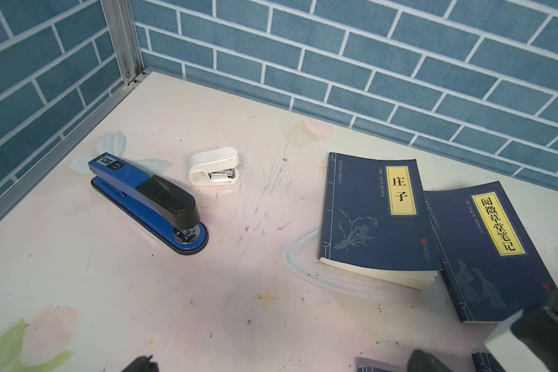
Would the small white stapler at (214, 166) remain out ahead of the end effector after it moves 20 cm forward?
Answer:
Yep.
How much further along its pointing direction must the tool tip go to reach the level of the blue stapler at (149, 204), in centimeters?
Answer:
17.9 cm.
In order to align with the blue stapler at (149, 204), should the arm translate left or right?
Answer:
Left.
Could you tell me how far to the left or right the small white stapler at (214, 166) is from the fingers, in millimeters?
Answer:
85 mm to the left.
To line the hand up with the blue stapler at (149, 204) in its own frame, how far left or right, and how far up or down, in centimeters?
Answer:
13.4 cm to the left; 3.1 cm down.
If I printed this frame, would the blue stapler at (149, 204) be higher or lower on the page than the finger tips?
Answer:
Higher.
